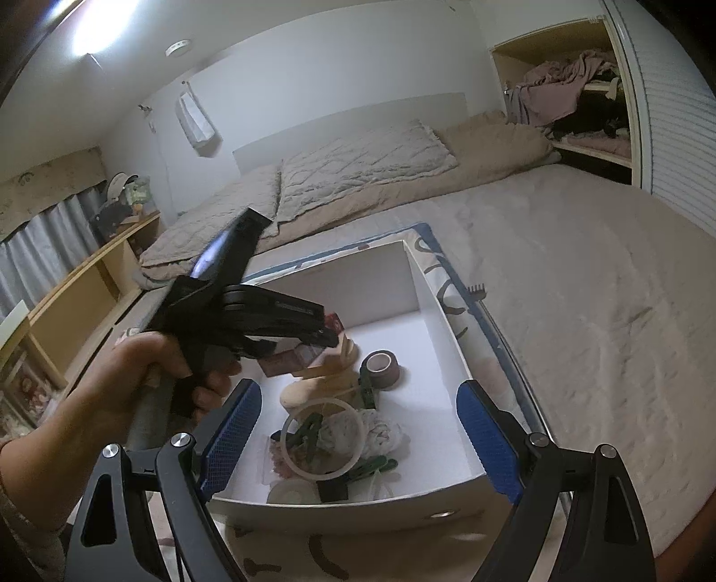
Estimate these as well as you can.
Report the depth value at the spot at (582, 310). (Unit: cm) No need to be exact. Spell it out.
Thirty centimetres.
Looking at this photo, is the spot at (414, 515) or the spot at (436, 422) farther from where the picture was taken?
The spot at (436, 422).
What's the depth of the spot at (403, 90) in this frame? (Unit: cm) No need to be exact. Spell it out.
Ninety-seven centimetres.
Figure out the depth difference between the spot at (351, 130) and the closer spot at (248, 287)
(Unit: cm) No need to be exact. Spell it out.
Ninety-one centimetres.
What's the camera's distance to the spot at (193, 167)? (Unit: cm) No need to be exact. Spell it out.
One hundred seven centimetres.
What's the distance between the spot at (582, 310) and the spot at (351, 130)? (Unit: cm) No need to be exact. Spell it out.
One hundred eighteen centimetres.
